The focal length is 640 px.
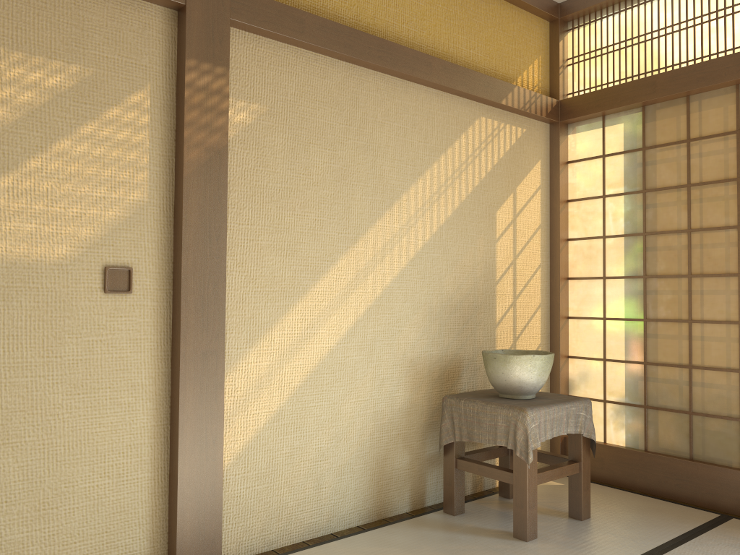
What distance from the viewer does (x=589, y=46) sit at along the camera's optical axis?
404 centimetres

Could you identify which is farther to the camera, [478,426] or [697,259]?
[697,259]

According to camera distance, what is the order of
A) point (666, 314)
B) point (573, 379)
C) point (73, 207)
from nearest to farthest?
1. point (73, 207)
2. point (666, 314)
3. point (573, 379)

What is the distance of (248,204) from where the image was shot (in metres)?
2.74

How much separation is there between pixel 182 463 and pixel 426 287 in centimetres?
154

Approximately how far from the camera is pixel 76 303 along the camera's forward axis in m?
2.29

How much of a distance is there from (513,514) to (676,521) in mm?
891

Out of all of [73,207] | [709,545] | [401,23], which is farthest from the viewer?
[401,23]

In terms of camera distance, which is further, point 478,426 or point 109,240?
point 478,426

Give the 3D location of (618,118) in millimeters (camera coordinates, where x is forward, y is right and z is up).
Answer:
(3875, 1505, 959)

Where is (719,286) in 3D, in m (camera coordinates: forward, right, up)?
(3.41, 1.86, -0.05)

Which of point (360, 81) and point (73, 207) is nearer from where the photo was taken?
point (73, 207)

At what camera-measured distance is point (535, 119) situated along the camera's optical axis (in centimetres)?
405

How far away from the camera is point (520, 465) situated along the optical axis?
9.49 ft

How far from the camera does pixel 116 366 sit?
93.5 inches

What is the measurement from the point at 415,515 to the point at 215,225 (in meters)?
1.75

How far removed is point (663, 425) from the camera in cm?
362

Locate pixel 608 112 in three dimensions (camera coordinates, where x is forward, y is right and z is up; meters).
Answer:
(3.88, 1.45, 1.00)

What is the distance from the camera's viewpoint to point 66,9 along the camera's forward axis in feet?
7.51

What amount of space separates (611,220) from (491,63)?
1.19 m

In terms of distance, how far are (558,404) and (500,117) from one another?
5.75ft

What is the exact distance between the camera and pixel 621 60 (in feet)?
12.7

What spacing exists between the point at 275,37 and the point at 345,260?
1.05m
